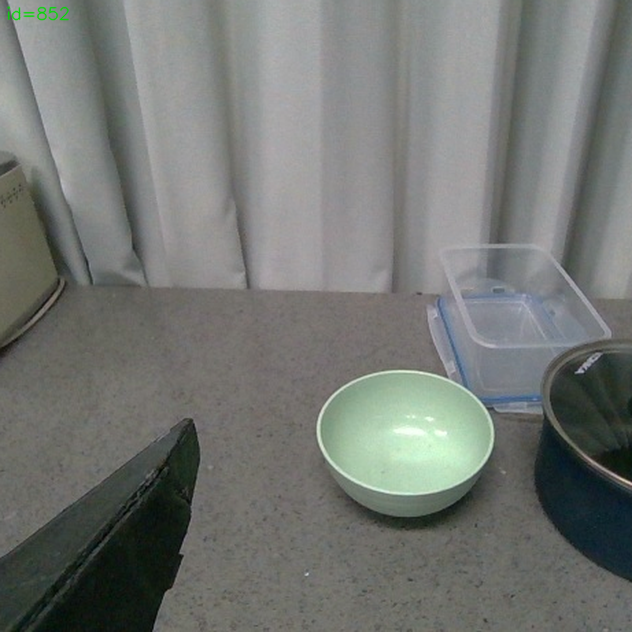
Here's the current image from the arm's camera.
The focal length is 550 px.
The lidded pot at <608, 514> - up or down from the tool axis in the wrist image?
Down.

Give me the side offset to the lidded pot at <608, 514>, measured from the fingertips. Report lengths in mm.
144 millimetres to the right.

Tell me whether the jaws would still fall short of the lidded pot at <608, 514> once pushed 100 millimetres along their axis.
Yes.

